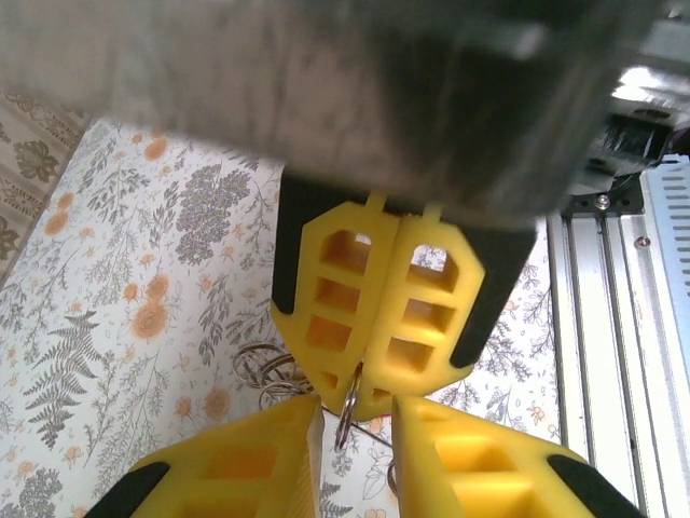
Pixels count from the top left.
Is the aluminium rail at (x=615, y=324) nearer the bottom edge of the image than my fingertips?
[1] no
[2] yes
[1]
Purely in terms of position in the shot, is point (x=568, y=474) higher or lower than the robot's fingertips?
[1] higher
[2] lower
[2]
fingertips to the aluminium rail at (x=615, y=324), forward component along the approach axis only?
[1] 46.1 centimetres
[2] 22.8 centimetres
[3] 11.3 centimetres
[2]
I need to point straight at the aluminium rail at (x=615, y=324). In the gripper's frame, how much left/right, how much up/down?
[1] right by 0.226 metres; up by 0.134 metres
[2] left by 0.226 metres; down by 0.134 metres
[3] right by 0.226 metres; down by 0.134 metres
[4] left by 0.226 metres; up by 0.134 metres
[3]
